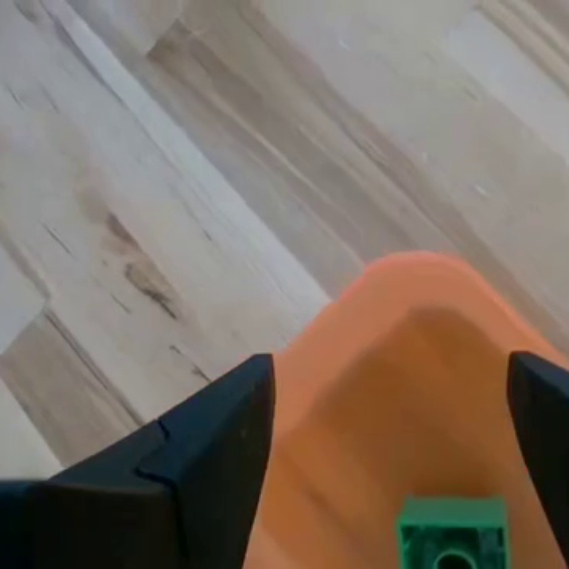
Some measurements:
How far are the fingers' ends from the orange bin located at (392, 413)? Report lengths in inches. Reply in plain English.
The orange bin lies roughly 3 inches from the fingertips.
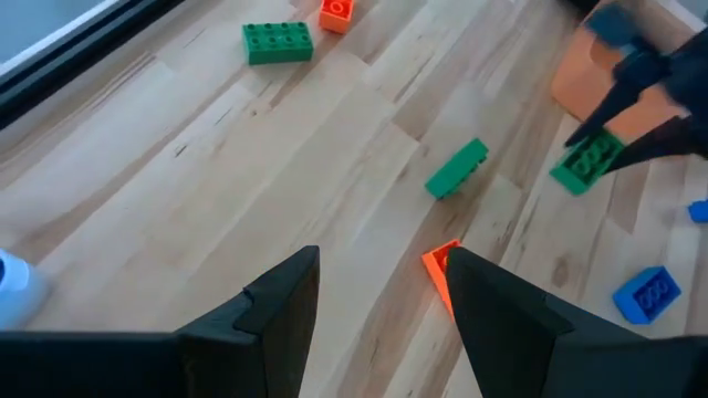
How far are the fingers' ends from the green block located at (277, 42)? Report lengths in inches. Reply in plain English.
The green block located at (277, 42) lies roughly 12 inches from the fingertips.
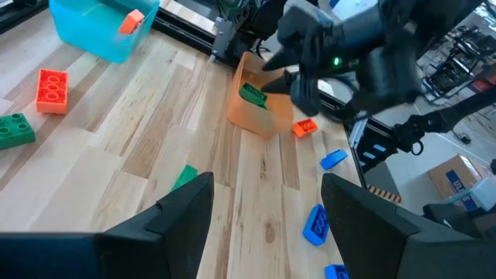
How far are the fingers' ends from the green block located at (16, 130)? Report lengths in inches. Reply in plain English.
The green block located at (16, 130) lies roughly 13 inches from the fingertips.
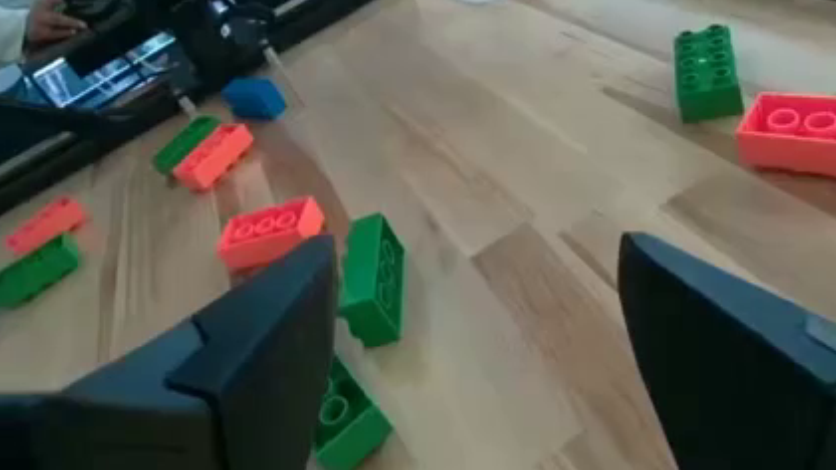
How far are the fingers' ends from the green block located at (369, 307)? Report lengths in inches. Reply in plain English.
The green block located at (369, 307) lies roughly 8 inches from the fingertips.
